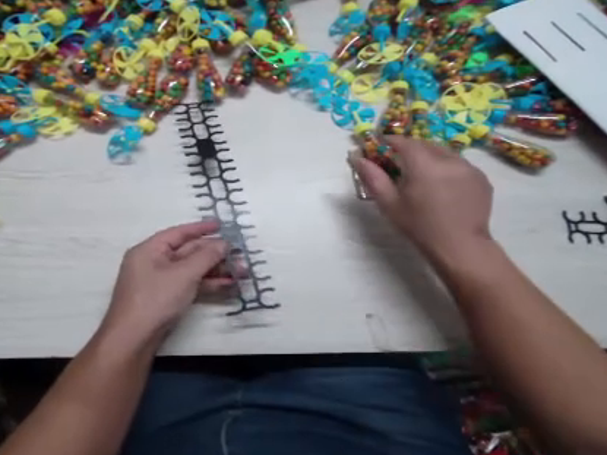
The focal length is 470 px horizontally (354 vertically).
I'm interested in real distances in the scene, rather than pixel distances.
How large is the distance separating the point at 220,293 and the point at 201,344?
0.212ft

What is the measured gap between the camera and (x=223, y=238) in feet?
1.20

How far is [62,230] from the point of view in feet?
1.29

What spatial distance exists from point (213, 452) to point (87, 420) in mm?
114

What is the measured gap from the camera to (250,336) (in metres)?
0.39

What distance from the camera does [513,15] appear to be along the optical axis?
0.48m

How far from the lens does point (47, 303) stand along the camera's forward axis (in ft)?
1.25

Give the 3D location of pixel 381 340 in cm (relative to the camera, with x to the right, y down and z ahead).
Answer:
(6.1, 12.2, 40.6)

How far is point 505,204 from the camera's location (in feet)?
1.53

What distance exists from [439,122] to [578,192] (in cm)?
15.7

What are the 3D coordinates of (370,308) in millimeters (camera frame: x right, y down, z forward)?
(53, 89, 410)

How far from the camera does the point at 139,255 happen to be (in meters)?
0.32

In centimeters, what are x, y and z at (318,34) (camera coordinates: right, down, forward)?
(1.5, -27.5, 48.8)

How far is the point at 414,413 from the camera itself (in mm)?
435

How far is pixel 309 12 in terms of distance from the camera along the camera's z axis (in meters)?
0.50
